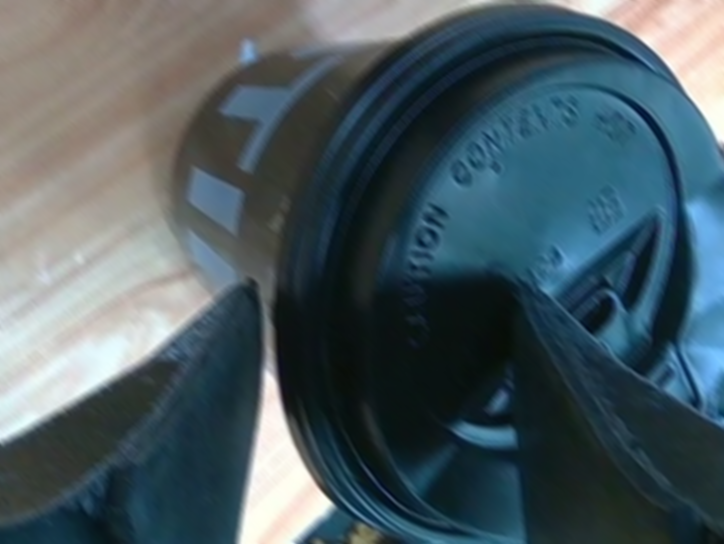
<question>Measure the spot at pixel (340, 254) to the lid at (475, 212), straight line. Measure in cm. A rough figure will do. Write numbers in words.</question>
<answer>two centimetres</answer>
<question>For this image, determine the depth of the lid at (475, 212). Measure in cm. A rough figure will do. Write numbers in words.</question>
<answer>thirteen centimetres</answer>
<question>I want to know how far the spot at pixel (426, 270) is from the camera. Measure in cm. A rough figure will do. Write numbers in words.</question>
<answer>thirteen centimetres</answer>
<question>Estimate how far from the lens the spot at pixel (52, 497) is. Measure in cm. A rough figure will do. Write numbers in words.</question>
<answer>seven centimetres</answer>
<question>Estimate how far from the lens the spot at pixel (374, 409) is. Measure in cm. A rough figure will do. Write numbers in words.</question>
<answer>thirteen centimetres</answer>
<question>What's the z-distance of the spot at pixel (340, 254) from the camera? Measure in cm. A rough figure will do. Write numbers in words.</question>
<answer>thirteen centimetres</answer>
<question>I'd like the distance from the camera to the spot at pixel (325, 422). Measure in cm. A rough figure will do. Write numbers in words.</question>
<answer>fourteen centimetres</answer>
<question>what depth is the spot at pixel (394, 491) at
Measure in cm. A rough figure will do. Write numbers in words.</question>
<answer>fourteen centimetres</answer>
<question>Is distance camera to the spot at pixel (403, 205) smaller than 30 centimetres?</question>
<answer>yes</answer>
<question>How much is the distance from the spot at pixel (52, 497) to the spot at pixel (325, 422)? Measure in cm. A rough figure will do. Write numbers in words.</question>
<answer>seven centimetres</answer>
